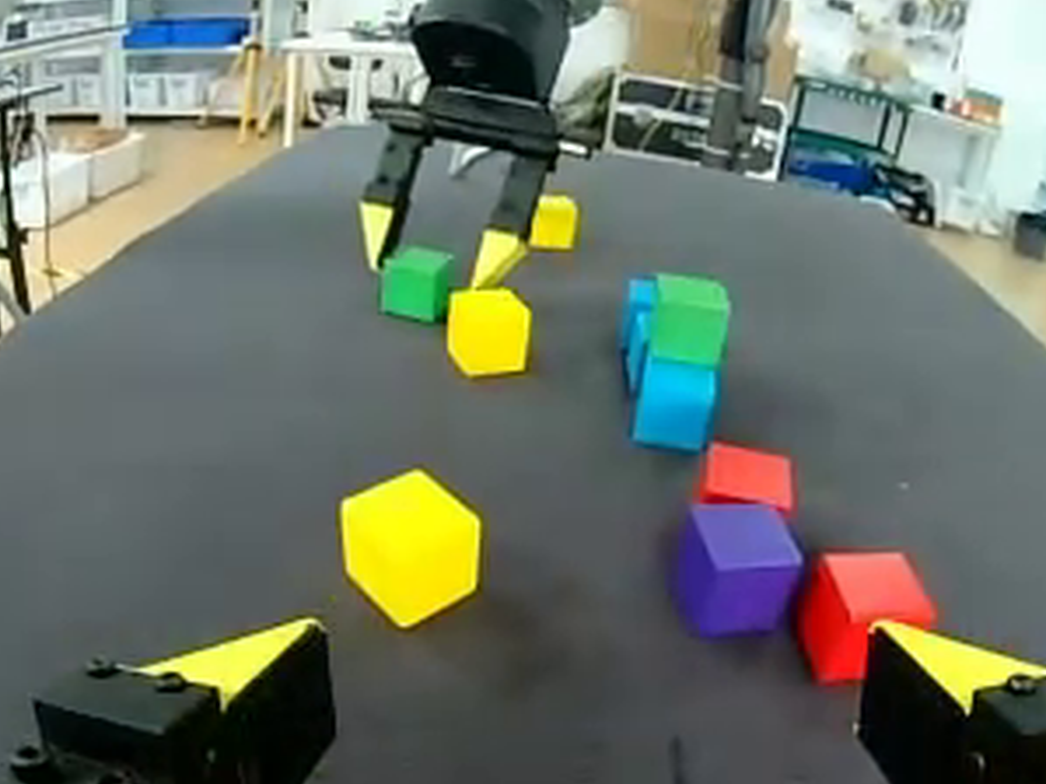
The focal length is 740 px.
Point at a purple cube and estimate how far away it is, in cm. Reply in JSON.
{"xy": [736, 575], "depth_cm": 21.0}
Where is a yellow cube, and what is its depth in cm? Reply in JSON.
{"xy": [411, 537], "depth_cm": 19.7}
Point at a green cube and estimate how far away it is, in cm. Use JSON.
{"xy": [418, 274], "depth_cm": 37.1}
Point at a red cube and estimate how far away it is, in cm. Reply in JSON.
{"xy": [855, 589], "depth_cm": 20.7}
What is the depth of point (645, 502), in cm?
28.0
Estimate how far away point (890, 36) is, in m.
4.292
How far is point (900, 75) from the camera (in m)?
4.399
